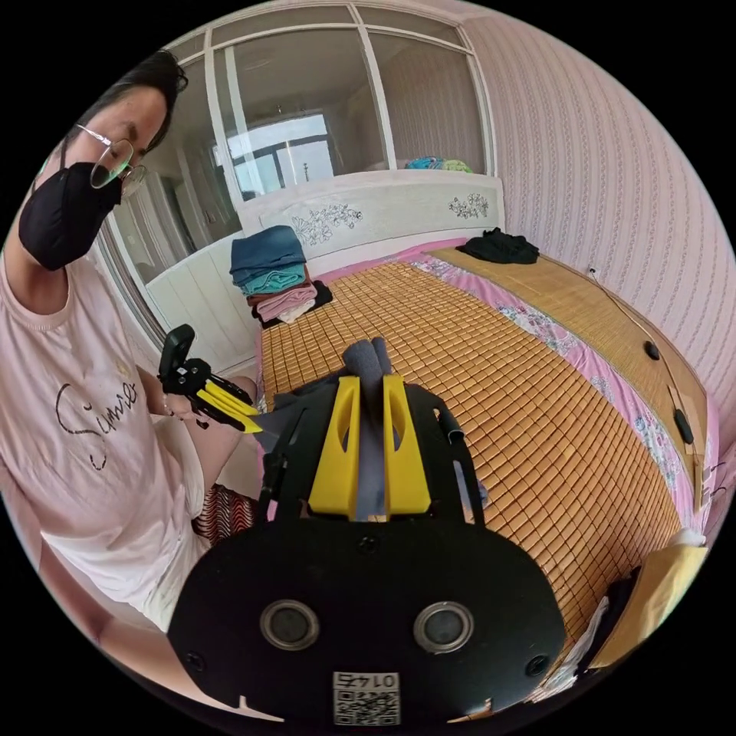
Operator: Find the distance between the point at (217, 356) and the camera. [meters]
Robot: The camera is 1.287 meters from the point at (217, 356).
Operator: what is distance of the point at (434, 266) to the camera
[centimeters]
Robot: It's about 93.5 centimeters away.
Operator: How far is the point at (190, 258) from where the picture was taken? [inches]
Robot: About 33.0 inches from the camera.
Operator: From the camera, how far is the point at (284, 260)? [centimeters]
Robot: Approximately 60.8 centimeters.
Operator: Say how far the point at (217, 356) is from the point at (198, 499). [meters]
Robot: About 1.253 meters, straight-line.
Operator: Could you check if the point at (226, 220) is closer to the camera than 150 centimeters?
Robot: yes
